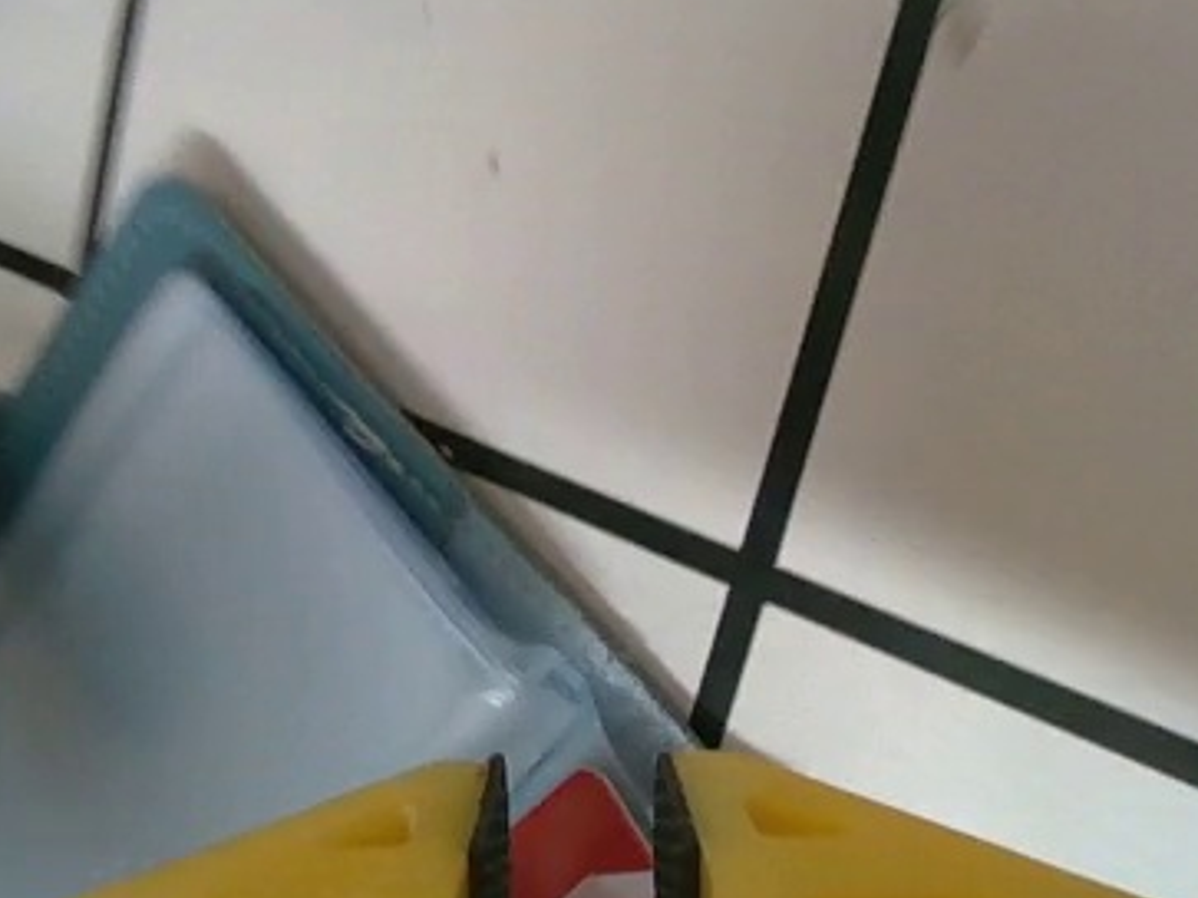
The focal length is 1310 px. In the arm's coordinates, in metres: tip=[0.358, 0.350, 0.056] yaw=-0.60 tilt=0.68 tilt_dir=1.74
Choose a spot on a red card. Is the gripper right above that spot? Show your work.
Red card: at (562, 866)
Going straight down, the gripper lands at: (786, 688)
Offset right in the picture ≈ -0.021 m
Offset up in the picture ≈ -0.018 m
Picture right, in the arm's axes = (cos(yaw), sin(yaw)) = (cos(-0.60), sin(-0.60)) = (0.825, -0.565)
Picture up, in the arm's axes = (-sin(yaw), cos(yaw)) = (0.565, 0.825)
Move = offset right · picture right + offset up · picture up = -0.021 · (0.825, -0.565) + (-0.018) · (0.565, 0.825) = (-0.027, -0.003) m
Target = tip + move = (0.358, 0.350) + (-0.027, -0.003) = (0.331, 0.347) m
Distance to move = √((-0.027)² + (-0.003)²) = 0.027 m
Lined up (within 0.02 m)? 0.027 ≥ 0.02, so no
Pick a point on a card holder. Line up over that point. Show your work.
Card holder: at (209, 595)
Going straight down, the gripper lands at: (786, 688)
Offset right in the picture ≈ -0.075 m
Offset up in the picture ≈ 0.004 m
Picture right, in the arm's axes = (cos(yaw), sin(yaw)) = (cos(-0.60), sin(-0.60)) = (0.825, -0.565)
Picture up, in the arm's axes = (-sin(yaw), cos(yaw)) = (0.565, 0.825)
Move = offset right · picture right + offset up · picture up = -0.075 · (0.825, -0.565) + 0.004 · (0.565, 0.825) = (-0.060, 0.046) m
Target = tip + move = (0.358, 0.350) + (-0.060, 0.046) = (0.298, 0.396) m
Distance to move = √((-0.060)² + 0.046²) = 0.076 m
Lined up to begin with (within 0.02 m)? 0.076 ≥ 0.02, so no
